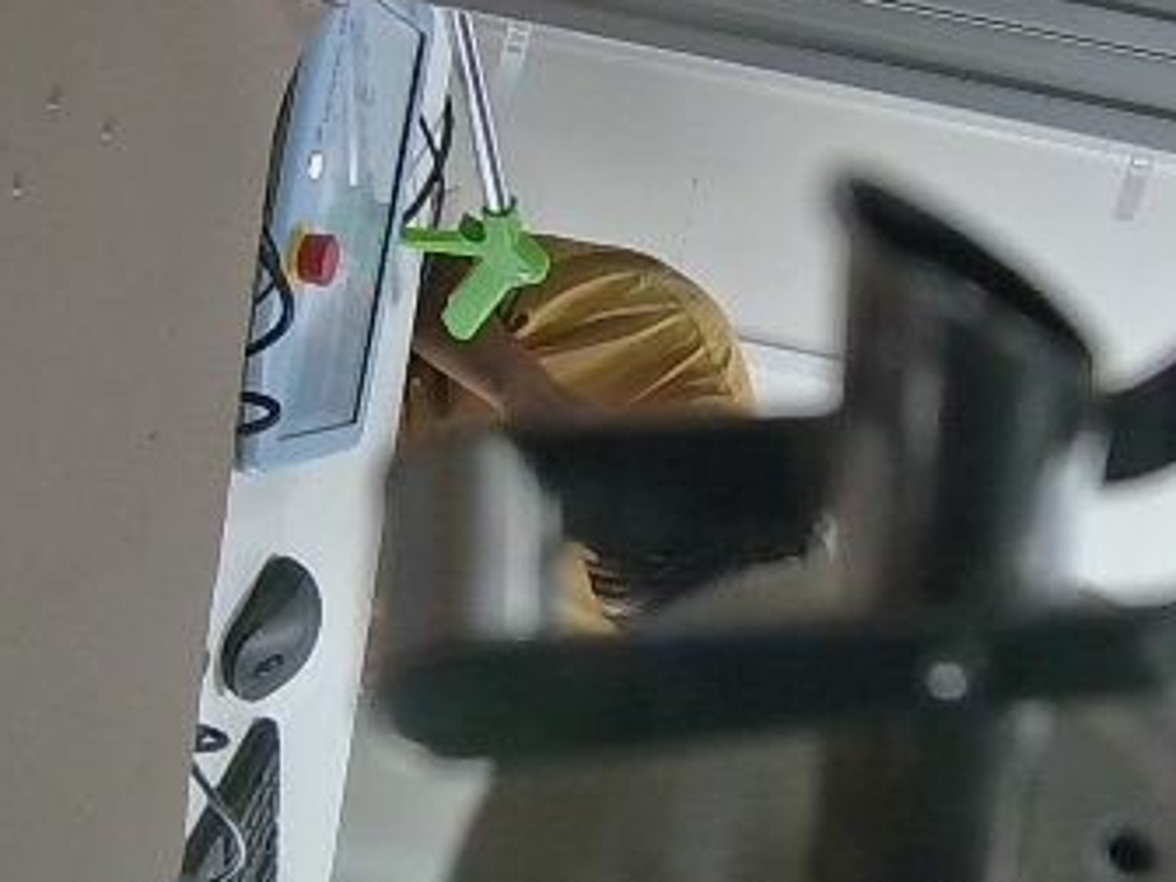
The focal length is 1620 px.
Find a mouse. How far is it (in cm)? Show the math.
Location: (274, 621)
Endpoints: (242, 693), (304, 568)
Size in the image = sqrt((304 - 242)**2 + (693 - 568)**2) = 140 px
True size ~ 8.9 cm
Distance = focal length * true size / size in the image = 1620 * 8.9 / 140 = 103.0 cm
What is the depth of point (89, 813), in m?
0.56
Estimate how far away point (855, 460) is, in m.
0.16
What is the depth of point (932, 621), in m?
0.15
